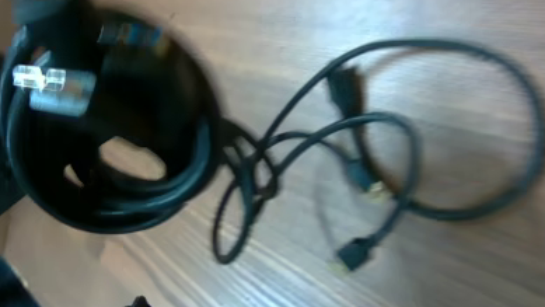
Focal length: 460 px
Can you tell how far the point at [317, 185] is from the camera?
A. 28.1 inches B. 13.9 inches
B
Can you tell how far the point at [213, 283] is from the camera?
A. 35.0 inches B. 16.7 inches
B
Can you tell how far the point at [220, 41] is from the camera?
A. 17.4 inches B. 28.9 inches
A
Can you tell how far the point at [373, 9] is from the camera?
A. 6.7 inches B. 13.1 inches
B
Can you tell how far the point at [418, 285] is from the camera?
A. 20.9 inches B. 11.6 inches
B
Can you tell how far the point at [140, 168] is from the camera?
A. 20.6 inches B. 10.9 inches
A
